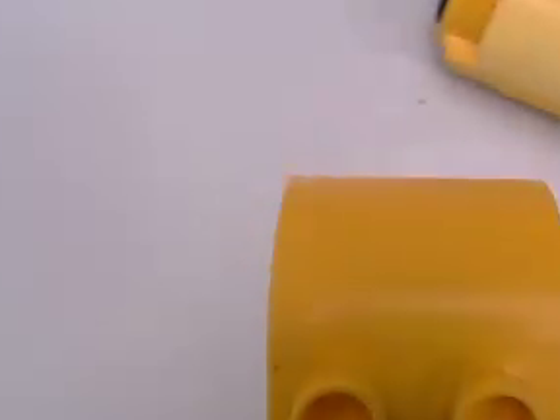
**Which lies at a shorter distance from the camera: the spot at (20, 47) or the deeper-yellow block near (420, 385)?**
the deeper-yellow block near (420, 385)

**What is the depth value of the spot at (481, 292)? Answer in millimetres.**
about 77 millimetres

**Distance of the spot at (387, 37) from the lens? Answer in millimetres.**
about 211 millimetres

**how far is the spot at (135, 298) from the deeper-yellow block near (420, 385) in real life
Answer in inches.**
about 5.8 inches

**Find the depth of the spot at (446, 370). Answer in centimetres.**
about 7.7 centimetres

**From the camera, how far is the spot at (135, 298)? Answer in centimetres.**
about 21.4 centimetres

